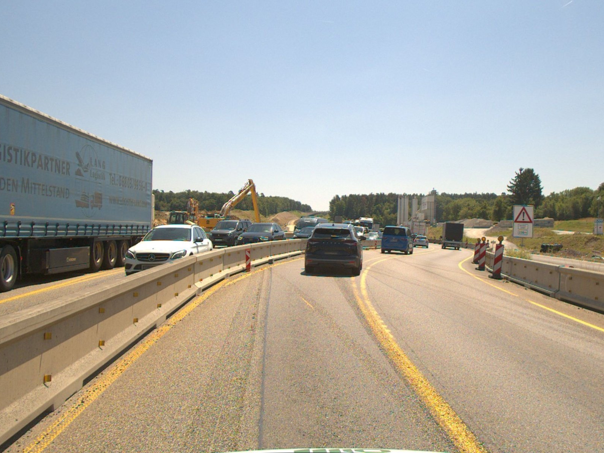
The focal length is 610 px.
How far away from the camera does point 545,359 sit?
7355 mm

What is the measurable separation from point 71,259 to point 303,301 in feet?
26.0

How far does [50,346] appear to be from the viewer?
5.06 metres

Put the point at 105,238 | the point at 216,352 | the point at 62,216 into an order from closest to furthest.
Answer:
the point at 216,352, the point at 62,216, the point at 105,238

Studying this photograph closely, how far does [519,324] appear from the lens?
10.4 metres

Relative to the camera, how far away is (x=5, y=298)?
40.7ft

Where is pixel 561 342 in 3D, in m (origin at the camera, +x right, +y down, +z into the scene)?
(3.70, 1.58, 8.67)

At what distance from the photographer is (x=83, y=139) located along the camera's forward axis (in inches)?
692

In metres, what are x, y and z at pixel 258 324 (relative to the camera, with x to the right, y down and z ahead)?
(-0.66, 1.43, 9.30)

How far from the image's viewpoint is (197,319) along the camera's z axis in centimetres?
980

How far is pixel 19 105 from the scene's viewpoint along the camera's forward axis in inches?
541

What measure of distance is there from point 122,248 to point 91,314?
1602cm

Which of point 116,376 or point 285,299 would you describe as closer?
point 116,376

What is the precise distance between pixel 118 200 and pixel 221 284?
7.24 m

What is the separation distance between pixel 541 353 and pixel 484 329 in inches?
74.9

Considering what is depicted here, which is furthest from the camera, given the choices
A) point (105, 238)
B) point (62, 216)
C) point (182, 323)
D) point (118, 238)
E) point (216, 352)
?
point (118, 238)

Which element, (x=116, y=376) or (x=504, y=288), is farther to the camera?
(x=504, y=288)

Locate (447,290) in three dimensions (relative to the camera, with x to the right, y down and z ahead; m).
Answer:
(3.84, 1.60, 16.06)

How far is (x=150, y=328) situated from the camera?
8458 mm

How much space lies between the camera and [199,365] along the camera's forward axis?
6610mm

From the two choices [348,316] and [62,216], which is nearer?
[348,316]

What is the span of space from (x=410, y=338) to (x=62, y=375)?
485 cm

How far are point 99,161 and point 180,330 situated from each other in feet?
37.8
